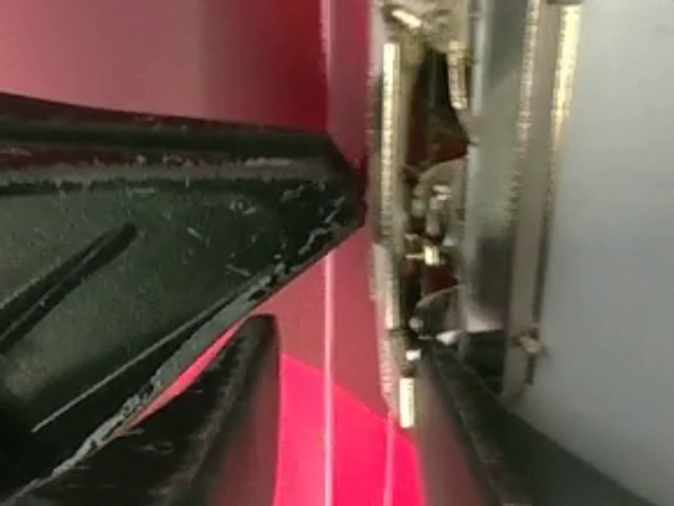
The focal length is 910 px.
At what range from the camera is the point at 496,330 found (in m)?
0.126

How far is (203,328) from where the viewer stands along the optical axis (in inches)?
5.71

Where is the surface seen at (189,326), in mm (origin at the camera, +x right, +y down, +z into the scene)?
(-23, 12, 145)

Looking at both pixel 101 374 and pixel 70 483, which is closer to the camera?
pixel 70 483

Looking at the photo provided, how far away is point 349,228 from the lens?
14.2cm

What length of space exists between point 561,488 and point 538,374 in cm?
4.5

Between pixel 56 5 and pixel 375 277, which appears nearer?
pixel 375 277

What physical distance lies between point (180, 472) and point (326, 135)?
7.1 centimetres

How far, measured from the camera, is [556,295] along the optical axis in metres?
0.118

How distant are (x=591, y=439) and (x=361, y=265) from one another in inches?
1.99

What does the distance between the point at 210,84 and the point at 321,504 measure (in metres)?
0.096

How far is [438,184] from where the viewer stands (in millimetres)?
124

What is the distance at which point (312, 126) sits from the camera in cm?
15.3

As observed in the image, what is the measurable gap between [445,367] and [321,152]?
0.128ft

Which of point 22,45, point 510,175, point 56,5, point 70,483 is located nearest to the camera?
point 70,483

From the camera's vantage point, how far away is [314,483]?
0.665 feet

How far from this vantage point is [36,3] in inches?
9.28

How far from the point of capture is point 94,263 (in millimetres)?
136

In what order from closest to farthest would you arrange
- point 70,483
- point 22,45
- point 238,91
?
point 70,483 → point 238,91 → point 22,45

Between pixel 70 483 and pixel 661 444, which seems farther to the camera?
pixel 661 444

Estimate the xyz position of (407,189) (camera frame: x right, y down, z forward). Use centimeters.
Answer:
(1.0, -0.9, 12.7)

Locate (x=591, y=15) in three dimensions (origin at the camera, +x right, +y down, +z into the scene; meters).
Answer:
(0.028, -0.026, 0.098)

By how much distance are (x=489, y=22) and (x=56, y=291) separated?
0.075 meters
